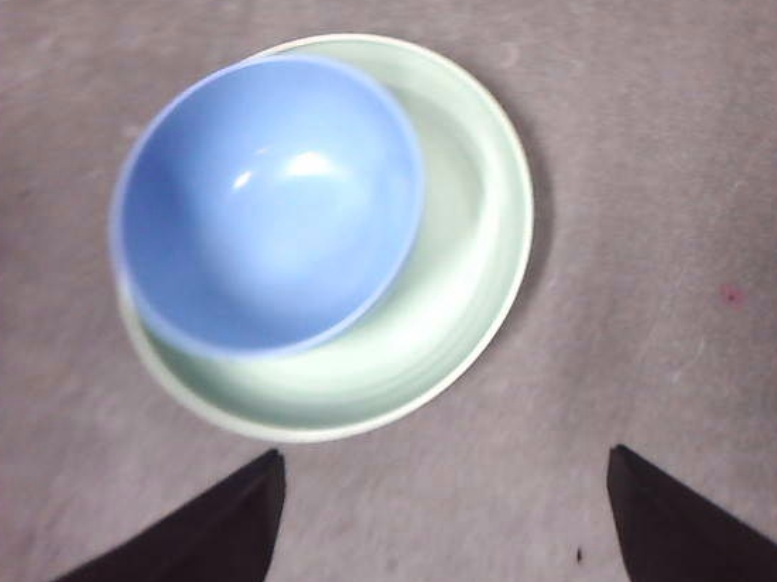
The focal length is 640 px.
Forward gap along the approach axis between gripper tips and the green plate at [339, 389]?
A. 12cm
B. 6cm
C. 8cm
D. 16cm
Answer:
D
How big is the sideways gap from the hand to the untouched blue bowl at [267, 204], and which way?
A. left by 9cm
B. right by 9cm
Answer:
A
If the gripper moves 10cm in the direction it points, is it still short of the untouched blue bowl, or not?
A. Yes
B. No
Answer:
A
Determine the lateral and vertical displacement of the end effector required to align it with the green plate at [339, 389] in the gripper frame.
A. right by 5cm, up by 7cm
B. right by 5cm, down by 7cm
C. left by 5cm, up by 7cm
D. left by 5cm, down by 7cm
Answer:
D
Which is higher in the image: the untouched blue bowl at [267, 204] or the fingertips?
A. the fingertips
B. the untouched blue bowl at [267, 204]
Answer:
B
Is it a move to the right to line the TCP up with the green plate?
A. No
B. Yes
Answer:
A
